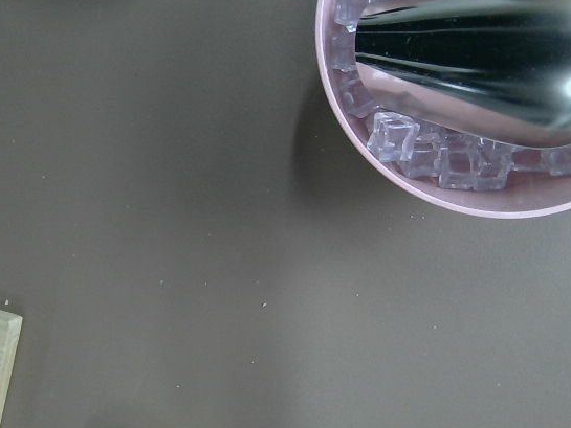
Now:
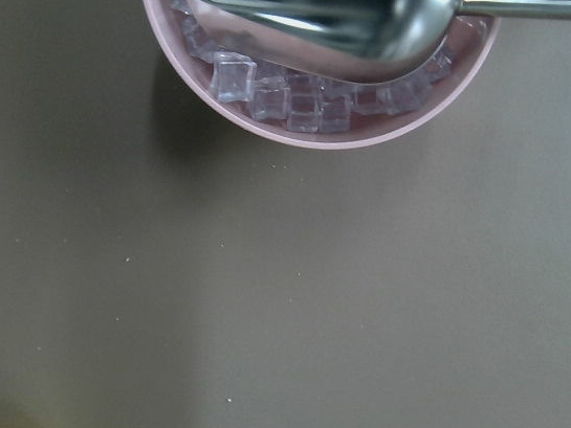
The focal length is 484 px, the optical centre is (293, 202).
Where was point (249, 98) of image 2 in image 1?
[407, 158]
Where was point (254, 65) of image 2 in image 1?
[417, 127]
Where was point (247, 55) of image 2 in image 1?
[408, 116]
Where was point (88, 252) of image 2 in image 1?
[227, 295]
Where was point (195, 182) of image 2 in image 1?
[332, 230]
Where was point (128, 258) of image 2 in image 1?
[265, 303]
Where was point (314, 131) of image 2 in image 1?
[466, 188]
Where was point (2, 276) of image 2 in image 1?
[146, 315]
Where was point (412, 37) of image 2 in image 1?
out of view
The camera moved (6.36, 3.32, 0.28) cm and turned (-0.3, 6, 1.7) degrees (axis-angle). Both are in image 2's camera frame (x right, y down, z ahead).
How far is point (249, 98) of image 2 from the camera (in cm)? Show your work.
In image 1: (407, 158)
Lens distortion: small
Corrected for the turn = (407, 158) rotated by (0.3, -6, -1.7) degrees = (353, 154)
Shift in x = 353 - 249 = 104 px
Pixels from centre = 353 - 293 = 60 px
Depth = (focal length * move right - pixels from centre * move ahead) / shift = (484 * 6.36 - 60 * 0.28) / 104 = (3078.24 - 16.8) / 104 = 3061.44 / 104 = 29.4 cm
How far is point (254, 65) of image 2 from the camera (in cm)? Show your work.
In image 1: (417, 127)
Lens distortion: small
Corrected for the turn = (417, 127) rotated by (0.3, -6, -1.7) degrees = (362, 123)
Shift in x = 362 - 254 = 108 px
Pixels from centre = 362 - 293 = 69 px
Depth = (focal length * move right - pixels from centre * move ahead) / shift = (484 * 6.36 - 69 * 0.28) / 108 = (3078.24 - 19.32) / 108 = 3058.92 / 108 = 28.3 cm
